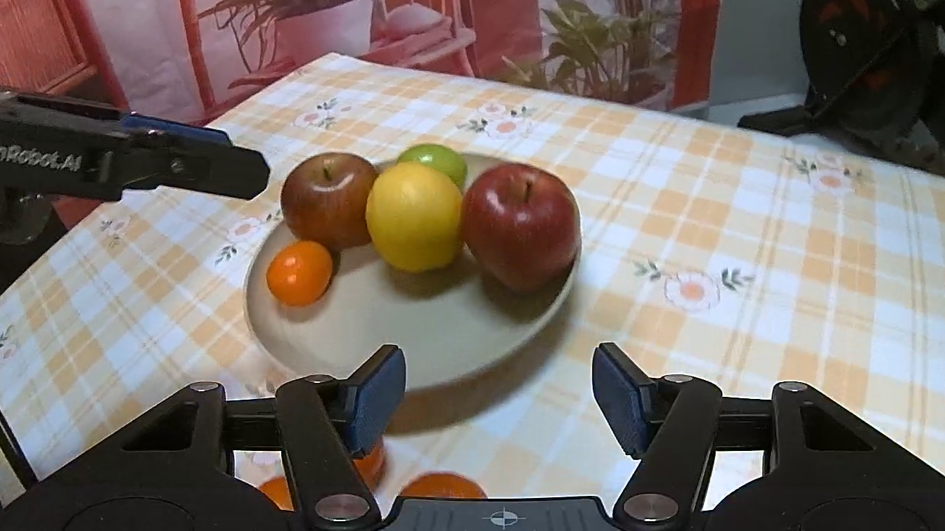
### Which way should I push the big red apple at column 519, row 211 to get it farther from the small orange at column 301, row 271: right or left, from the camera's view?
right

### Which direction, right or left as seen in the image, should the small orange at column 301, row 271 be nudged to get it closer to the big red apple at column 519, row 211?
right

